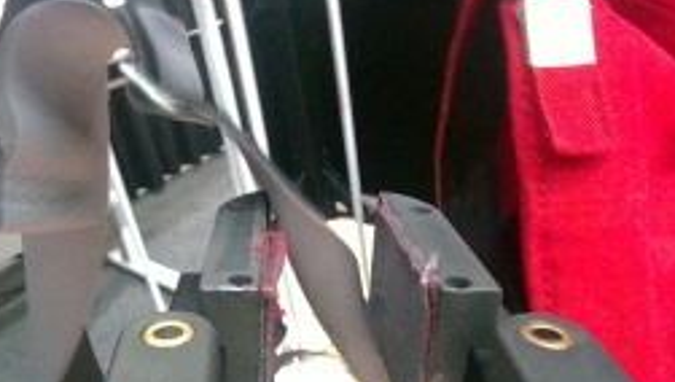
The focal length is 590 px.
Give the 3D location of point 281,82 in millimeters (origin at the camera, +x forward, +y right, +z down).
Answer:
(1669, -165, -307)

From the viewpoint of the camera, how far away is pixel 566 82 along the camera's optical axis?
0.18m

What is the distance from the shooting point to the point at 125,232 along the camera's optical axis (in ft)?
6.29

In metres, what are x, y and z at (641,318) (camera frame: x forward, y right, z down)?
(0.174, 0.085, 0.037)

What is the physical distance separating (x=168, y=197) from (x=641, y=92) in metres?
2.49

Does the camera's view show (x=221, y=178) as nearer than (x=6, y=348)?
No

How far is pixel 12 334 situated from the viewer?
171.7 cm

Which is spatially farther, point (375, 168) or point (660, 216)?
point (375, 168)

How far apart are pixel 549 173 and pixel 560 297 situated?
0.04 meters

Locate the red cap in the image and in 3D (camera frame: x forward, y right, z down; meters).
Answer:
[668, 195], at (0.211, 0.111, 0.002)

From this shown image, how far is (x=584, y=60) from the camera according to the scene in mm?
182

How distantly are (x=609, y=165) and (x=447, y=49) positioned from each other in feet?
4.53

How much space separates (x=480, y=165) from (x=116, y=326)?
5.385 feet

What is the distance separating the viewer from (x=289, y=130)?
173.8 cm

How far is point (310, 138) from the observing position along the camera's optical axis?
173.8 cm

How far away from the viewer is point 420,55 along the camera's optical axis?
1.55 meters

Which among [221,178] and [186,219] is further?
[221,178]

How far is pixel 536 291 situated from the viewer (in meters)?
0.18
